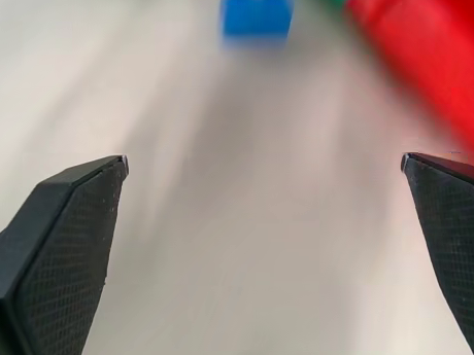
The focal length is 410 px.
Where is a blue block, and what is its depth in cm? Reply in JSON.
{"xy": [258, 9], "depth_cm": 19.3}
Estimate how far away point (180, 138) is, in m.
0.177
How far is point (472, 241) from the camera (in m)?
0.074
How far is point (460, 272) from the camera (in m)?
0.078
